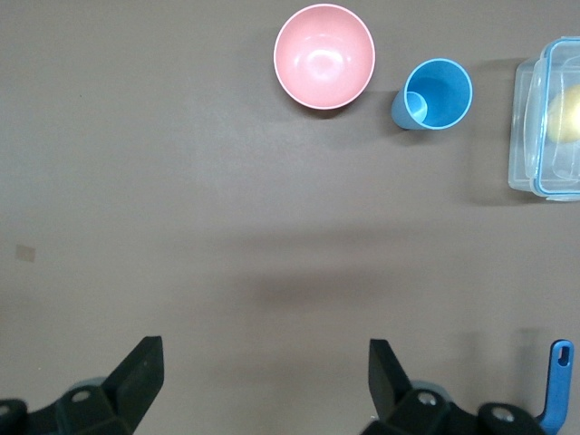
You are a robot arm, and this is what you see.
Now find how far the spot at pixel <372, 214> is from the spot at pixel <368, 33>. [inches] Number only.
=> 10
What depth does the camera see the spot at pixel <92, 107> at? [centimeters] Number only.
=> 53
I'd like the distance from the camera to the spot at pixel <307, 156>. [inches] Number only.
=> 21
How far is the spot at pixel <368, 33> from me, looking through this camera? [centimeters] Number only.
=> 47
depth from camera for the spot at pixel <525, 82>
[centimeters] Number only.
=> 51
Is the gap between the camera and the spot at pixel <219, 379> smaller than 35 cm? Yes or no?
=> No
